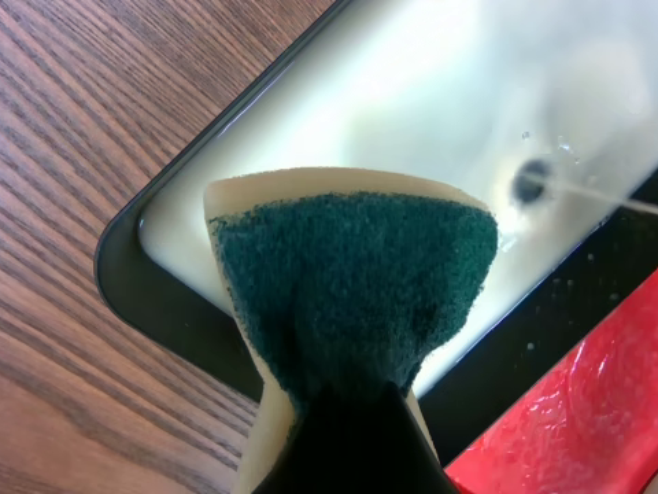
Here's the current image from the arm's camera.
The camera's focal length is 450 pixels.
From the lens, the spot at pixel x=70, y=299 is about 17.7 cm away.
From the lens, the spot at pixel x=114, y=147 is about 16.1 cm away.
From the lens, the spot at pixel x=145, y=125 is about 16.1 cm away.
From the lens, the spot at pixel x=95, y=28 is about 14.7 cm away.
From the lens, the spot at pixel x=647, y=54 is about 20.0 cm away.
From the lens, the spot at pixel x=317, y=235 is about 8.4 cm away.
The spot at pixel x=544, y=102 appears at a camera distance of 19.6 cm.
